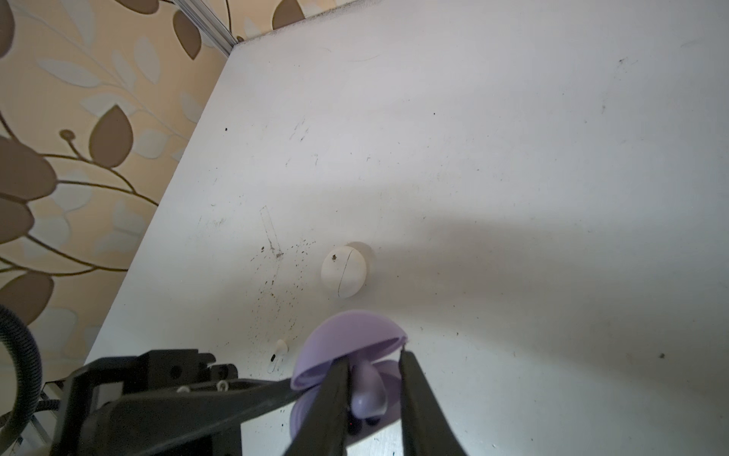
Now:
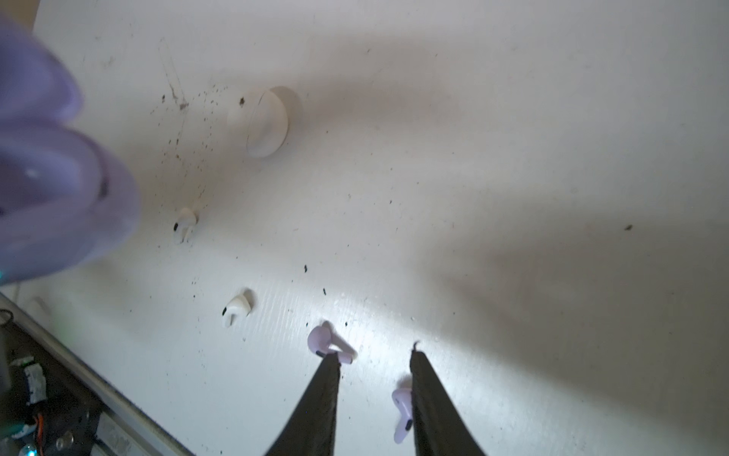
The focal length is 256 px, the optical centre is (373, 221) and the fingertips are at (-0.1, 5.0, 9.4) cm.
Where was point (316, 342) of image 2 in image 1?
out of view
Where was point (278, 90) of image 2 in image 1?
[357, 245]
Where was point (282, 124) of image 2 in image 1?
[363, 272]
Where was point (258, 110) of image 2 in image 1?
[348, 265]
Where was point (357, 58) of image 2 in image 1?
[417, 223]
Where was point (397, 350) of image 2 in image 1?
out of view
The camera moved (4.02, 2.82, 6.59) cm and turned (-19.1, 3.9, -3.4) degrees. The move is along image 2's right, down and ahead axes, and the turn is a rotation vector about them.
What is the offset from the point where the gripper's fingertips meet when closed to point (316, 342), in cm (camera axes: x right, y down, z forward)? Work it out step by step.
In image 1: out of view, so can't triangulate
Depth ≈ 17.8 cm
Right of the camera ≈ -4.0 cm
Down from the camera ≈ 7.9 cm
Offset = (right, down, depth) − fingertips = (-4.0, 7.9, 17.8) − (-0.1, 5.0, 9.4) = (-3.9, 2.9, 8.4) cm
Is that point where the fingertips would close? no
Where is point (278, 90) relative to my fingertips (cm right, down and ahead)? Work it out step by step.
In image 1: (357, 245)
Lens distortion: small, but non-square pixels can throw off triangulation
Depth ≈ 20.7 cm
Right of the camera ≈ -7.7 cm
Down from the camera ≈ -9.9 cm
Offset = (right, down, depth) − fingertips = (-7.7, -9.9, 20.7) − (-0.1, 5.0, 9.4) = (-7.6, -14.9, 11.3) cm
Is that point where the fingertips would close? no
